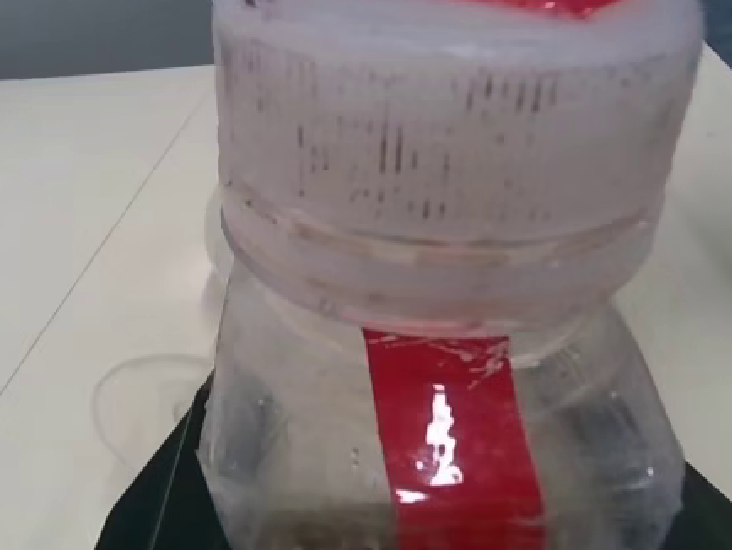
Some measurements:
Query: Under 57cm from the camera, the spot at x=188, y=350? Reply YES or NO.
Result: YES.
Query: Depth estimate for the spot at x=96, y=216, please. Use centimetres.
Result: 40cm.
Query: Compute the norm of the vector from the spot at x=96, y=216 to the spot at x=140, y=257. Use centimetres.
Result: 6cm.
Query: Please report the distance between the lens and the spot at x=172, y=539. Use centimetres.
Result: 6cm.
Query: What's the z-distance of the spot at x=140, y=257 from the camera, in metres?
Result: 0.36m.
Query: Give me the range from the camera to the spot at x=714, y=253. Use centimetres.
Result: 31cm.
